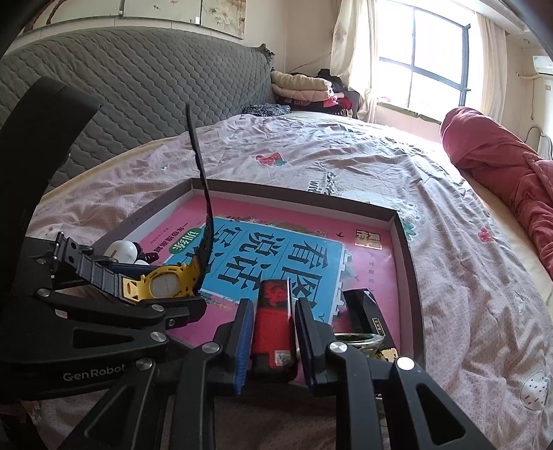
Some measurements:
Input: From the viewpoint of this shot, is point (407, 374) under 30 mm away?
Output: no
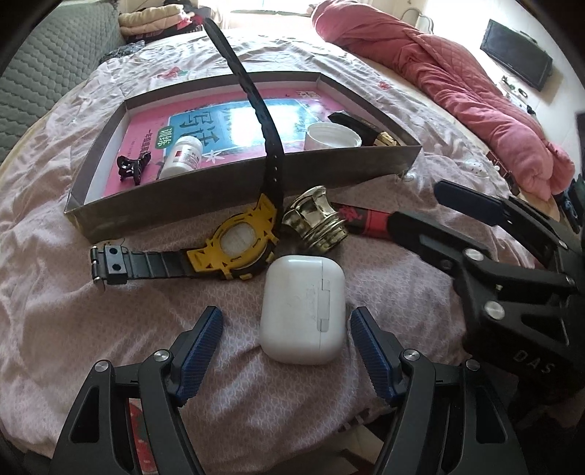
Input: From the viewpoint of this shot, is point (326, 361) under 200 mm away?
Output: yes
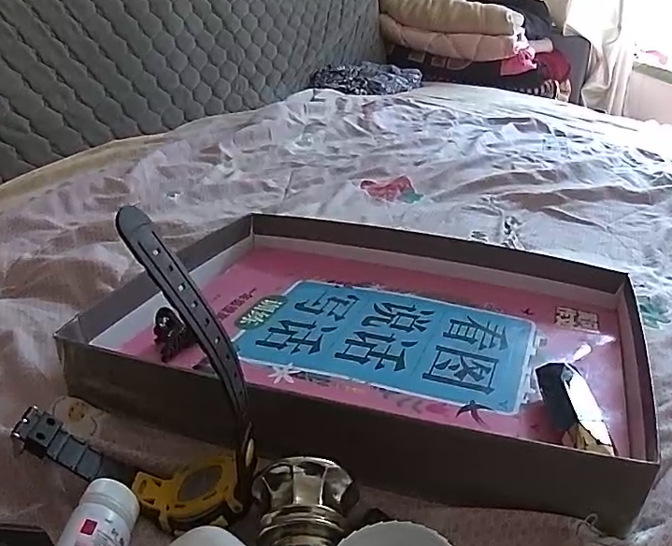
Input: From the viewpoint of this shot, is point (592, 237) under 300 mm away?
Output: no
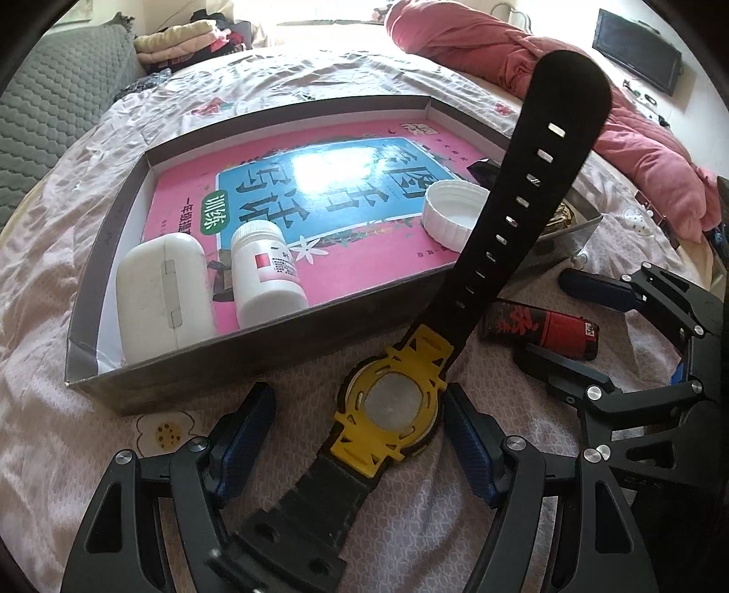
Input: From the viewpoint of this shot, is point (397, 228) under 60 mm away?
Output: no
